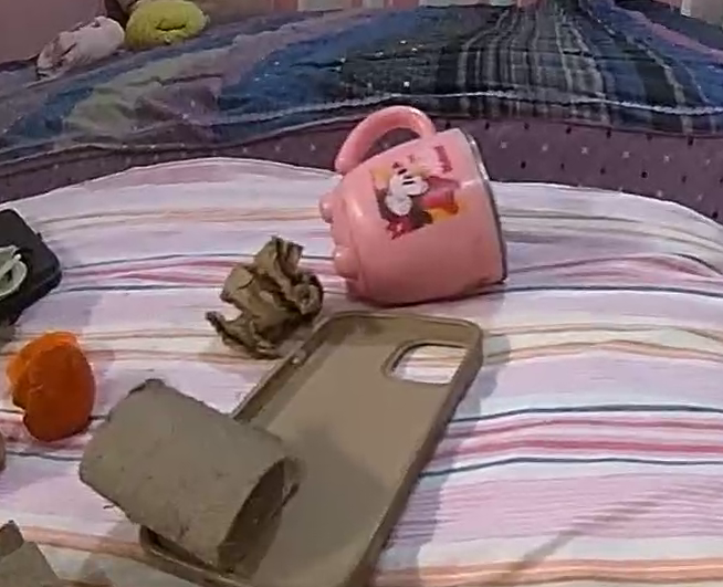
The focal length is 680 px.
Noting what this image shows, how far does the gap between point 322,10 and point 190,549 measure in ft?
8.883

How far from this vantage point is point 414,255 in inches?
11.67

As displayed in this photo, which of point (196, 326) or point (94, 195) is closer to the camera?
point (196, 326)

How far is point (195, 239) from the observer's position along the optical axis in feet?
1.328

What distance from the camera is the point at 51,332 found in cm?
32.1

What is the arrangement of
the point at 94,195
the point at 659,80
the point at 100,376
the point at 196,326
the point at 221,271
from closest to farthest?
the point at 100,376, the point at 196,326, the point at 221,271, the point at 94,195, the point at 659,80

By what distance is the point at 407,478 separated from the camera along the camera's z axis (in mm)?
207

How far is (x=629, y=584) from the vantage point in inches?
6.30

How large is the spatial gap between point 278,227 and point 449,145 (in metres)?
0.137

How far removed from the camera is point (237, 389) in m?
0.275

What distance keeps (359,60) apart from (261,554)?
90.4cm

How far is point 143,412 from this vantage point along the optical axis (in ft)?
0.656

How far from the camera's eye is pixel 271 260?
0.282m

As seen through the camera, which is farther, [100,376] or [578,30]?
[578,30]

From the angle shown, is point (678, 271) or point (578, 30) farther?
point (578, 30)

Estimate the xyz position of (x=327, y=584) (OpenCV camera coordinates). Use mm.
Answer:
(-12, 78, 176)

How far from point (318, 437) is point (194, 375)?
3.16 inches

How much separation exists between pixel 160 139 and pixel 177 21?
45.21 inches

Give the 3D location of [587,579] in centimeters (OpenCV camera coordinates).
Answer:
(5.9, 7.7, 16.4)

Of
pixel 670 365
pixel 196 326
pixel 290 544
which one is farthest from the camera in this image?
pixel 196 326

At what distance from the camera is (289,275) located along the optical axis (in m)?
0.286

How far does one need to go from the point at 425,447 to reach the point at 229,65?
3.381 feet

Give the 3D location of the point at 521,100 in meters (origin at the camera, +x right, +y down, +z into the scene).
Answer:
(0.188, -0.248, 0.822)
